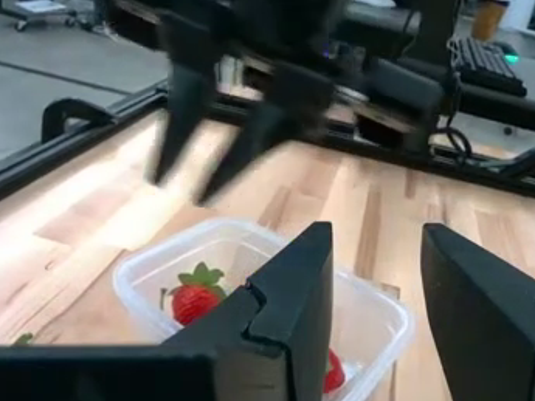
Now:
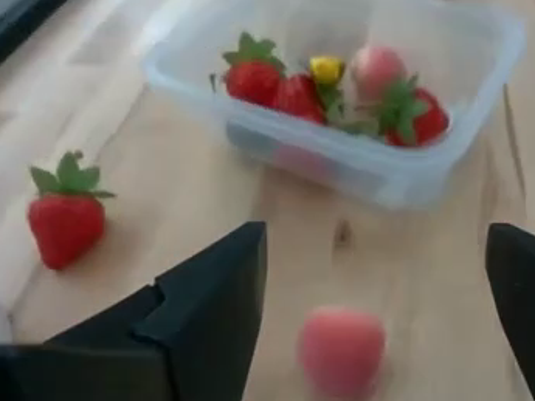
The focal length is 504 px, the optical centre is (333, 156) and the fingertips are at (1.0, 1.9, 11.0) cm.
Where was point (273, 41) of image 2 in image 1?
[222, 271]
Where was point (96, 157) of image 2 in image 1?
[36, 334]
